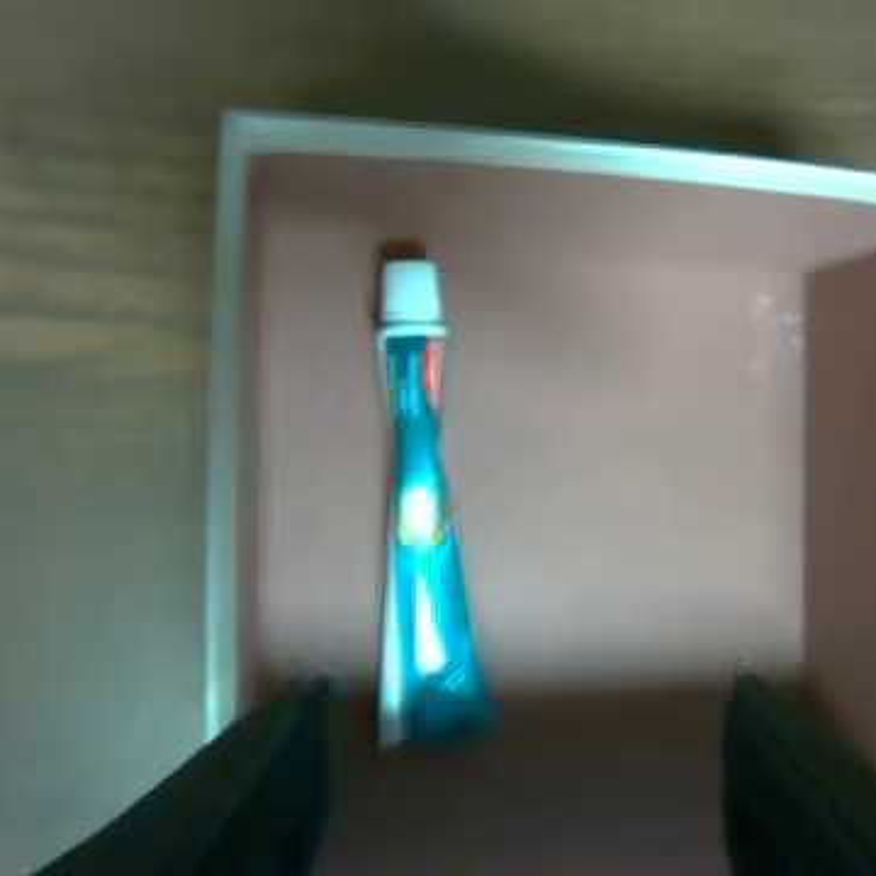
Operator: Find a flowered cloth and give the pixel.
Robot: no flowered cloth in view
Operator: Horizontally speaking, is the tube @ column 414, row 560 right of the tool tip? Write 1 for yes and 0 for no.
Robot: 0
Operator: Find any container. Give the pixel, then the depth in millimeters.
Robot: column 626, row 159, 182 mm
